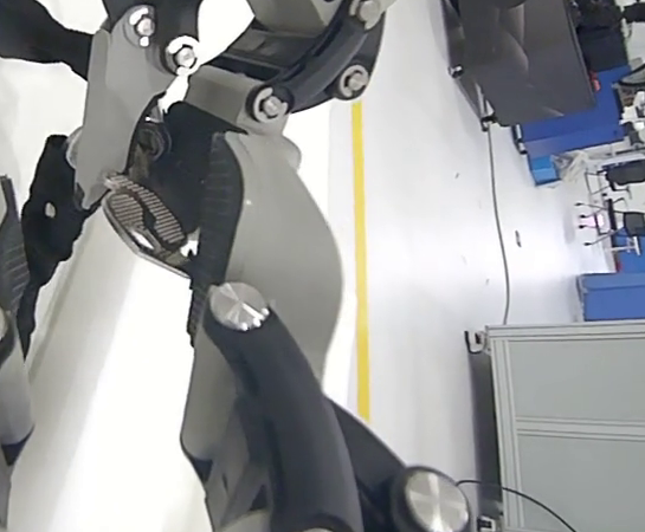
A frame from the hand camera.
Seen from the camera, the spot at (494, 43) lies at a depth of 3.52m.
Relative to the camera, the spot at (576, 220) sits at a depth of 7.76m.
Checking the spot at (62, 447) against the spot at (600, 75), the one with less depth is the spot at (62, 447).
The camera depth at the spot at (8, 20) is 0.16m.
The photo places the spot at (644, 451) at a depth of 2.94m.
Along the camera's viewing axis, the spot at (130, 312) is 0.26m out.
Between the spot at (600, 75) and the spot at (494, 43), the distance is 0.86m.
